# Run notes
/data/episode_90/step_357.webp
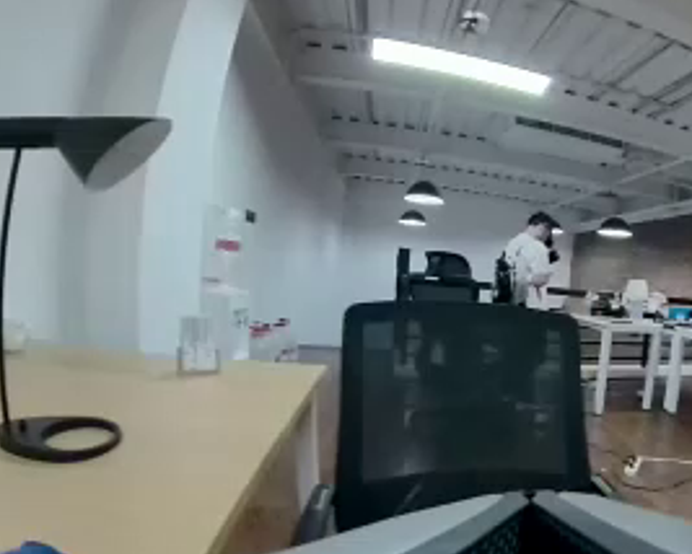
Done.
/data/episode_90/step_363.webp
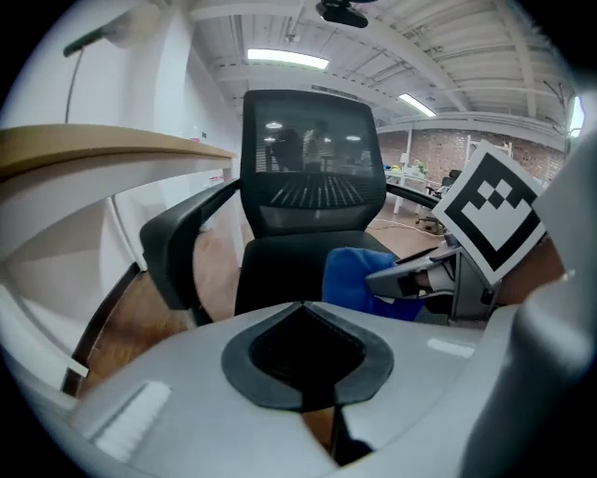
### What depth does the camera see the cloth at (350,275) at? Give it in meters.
0.19m

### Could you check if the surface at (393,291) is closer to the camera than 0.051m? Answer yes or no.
no

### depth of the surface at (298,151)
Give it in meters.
0.40m

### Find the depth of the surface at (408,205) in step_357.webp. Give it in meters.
5.25m

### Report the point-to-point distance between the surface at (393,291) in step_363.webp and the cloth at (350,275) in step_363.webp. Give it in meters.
0.06m

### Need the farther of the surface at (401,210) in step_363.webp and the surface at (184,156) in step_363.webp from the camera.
the surface at (401,210) in step_363.webp

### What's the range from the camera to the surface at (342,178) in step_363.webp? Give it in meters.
0.44m

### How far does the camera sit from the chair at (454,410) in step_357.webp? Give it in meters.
0.71m

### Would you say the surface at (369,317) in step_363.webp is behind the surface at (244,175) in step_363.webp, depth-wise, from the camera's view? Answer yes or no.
no

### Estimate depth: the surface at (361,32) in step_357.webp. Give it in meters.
3.22m

